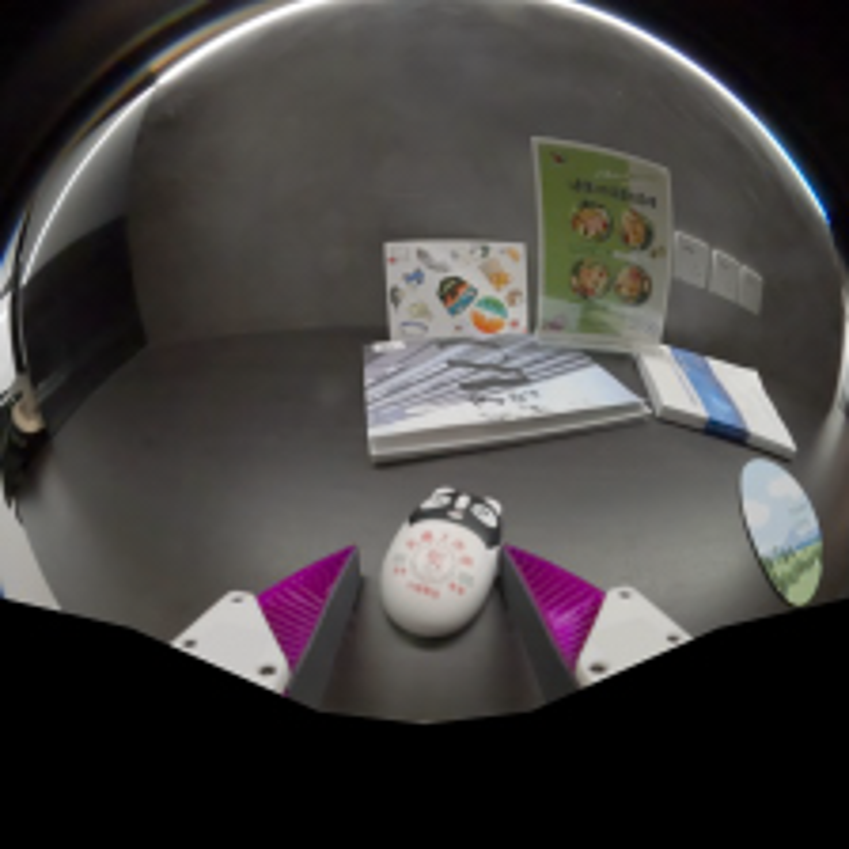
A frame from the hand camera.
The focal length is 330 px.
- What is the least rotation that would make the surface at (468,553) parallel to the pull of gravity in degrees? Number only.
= 71
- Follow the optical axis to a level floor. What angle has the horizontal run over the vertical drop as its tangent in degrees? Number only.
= 54
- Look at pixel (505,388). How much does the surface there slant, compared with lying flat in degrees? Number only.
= 1
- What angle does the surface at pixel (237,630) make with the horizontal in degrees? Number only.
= 34
